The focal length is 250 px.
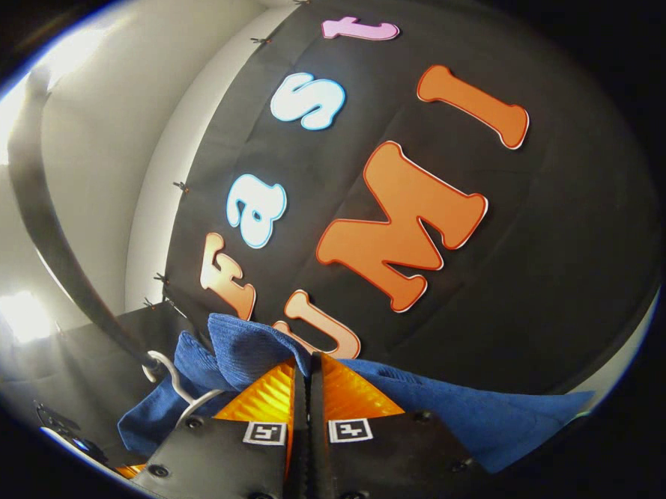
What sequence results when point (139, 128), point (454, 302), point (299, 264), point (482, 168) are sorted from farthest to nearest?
1. point (139, 128)
2. point (299, 264)
3. point (454, 302)
4. point (482, 168)

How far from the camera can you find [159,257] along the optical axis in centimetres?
102.1

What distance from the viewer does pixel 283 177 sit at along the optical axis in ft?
2.149

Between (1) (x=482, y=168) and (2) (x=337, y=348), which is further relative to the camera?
(2) (x=337, y=348)

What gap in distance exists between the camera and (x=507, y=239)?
468mm

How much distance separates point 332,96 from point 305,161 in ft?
0.803

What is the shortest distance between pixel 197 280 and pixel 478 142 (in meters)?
1.031

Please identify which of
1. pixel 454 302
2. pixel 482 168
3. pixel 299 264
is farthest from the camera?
pixel 299 264

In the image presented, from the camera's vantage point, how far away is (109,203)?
107.7 centimetres

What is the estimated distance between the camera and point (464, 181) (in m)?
0.481

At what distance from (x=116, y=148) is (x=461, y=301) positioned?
1928 mm

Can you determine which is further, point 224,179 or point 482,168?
point 224,179

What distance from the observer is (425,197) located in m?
0.521

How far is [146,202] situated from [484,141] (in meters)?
1.669

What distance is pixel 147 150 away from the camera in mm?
1162

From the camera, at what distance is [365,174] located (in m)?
0.561

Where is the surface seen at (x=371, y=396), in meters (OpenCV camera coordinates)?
(0.021, 0.077, 0.092)

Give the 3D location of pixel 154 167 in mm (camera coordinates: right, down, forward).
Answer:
(-1075, -590, 1107)

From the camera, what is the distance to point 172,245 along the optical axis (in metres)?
0.845

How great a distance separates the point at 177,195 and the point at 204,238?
14.96 inches

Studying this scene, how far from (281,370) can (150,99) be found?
1.788m

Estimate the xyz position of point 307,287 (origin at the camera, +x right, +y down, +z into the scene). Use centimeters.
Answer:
(-7.1, 12.3, 67.3)

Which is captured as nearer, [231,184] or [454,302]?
[454,302]
